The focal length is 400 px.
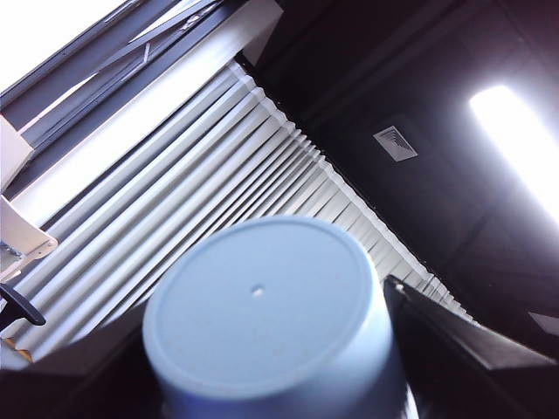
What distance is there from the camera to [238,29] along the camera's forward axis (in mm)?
2589

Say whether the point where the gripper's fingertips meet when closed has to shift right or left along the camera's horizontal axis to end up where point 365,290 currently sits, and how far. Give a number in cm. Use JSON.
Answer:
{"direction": "right", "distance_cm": 1.8}

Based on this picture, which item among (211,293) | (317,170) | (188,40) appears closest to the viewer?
(211,293)

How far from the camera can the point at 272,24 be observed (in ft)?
8.884

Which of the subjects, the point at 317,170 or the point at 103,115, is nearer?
the point at 103,115

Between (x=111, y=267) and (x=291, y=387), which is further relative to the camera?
(x=111, y=267)

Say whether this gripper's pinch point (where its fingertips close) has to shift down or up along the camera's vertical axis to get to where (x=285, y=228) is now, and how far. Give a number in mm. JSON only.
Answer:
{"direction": "up", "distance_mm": 22}

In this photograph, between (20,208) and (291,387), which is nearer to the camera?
(291,387)

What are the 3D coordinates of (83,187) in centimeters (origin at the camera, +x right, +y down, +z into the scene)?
(-120.9, -13.6, 237.8)

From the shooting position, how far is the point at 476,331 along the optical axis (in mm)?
93

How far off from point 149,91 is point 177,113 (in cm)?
21.3

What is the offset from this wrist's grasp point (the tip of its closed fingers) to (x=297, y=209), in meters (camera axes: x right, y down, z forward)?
(0.087, -0.034, 2.883)

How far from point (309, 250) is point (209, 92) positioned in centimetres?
272.7

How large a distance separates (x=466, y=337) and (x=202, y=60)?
106.27 inches

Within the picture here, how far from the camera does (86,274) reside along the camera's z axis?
2.568 m

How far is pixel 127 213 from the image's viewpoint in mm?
2530

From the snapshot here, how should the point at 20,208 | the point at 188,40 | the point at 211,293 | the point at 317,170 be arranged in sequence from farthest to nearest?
1. the point at 317,170
2. the point at 188,40
3. the point at 20,208
4. the point at 211,293

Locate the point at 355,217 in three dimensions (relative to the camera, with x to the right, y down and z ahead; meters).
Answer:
(0.566, 0.063, 3.210)

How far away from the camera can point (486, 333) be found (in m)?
0.092

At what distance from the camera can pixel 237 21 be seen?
8.498ft

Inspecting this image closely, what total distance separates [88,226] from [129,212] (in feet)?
0.845

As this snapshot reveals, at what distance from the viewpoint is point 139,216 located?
261.2cm

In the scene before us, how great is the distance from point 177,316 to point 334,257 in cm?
4.0

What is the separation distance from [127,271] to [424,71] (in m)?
2.248

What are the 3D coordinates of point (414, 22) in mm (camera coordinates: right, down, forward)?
(693, -1016, 2153)

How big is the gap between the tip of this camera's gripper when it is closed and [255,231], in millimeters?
32

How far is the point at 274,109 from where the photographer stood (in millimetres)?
2865
